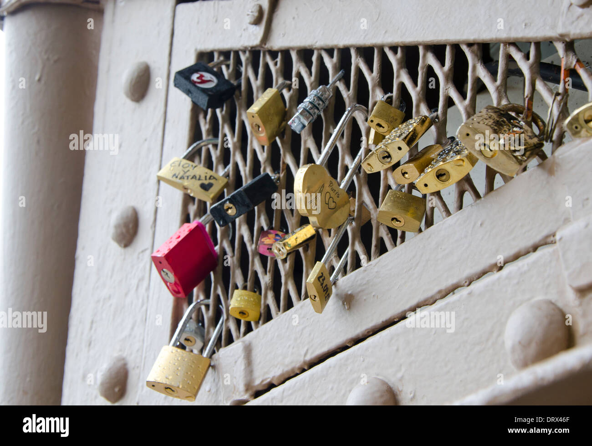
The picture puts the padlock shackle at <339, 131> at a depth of 57.3 cm.
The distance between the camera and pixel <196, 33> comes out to 68.0 cm.
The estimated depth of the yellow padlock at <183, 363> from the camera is 60.2 cm.
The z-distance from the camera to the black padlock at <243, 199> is 59.7 cm.
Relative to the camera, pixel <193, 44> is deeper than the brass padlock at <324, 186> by 14.1 cm.
